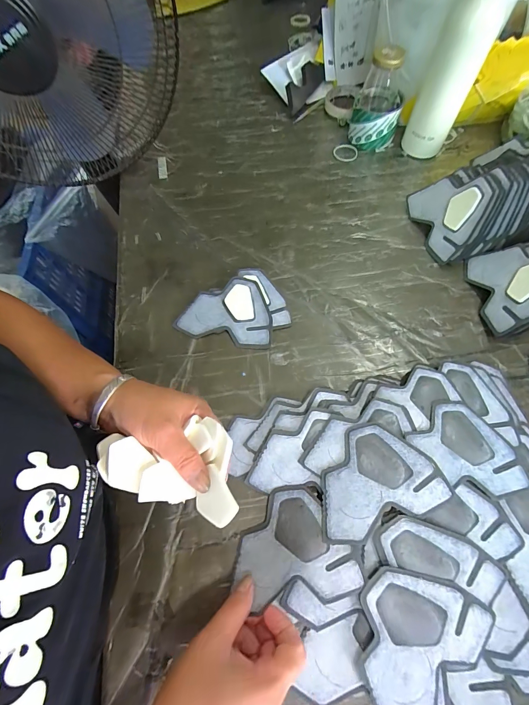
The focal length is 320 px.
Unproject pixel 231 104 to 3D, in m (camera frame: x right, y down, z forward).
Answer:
(-0.064, -0.484, 0.614)

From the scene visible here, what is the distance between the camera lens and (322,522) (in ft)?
1.008

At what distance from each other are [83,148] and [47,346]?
0.343 meters

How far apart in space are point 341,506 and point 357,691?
14.5cm

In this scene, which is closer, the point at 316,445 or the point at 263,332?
the point at 316,445

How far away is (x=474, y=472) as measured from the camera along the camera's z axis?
0.314 meters

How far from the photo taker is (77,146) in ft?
1.491

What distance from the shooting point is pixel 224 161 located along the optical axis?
55.0 centimetres

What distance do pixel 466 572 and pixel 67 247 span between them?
937 millimetres

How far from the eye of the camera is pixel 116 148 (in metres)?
0.487

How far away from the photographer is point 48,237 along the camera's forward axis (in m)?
0.697

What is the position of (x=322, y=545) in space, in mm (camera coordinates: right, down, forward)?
(54, 181, 295)

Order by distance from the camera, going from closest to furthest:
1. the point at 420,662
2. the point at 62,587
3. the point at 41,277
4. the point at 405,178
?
1. the point at 62,587
2. the point at 420,662
3. the point at 405,178
4. the point at 41,277

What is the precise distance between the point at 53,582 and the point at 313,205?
1.763 ft

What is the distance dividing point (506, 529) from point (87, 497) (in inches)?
14.59

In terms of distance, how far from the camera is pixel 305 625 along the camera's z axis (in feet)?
0.947

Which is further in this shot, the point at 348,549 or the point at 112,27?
the point at 112,27

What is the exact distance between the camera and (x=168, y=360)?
1.322 ft

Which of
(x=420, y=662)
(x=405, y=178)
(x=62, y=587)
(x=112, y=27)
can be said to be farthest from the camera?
(x=405, y=178)

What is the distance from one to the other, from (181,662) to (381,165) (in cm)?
69.4

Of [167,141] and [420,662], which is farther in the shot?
[167,141]

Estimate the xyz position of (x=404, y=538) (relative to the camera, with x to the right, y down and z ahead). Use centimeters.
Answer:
(13.2, 17.5, 29.7)

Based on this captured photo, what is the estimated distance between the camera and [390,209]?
0.503m
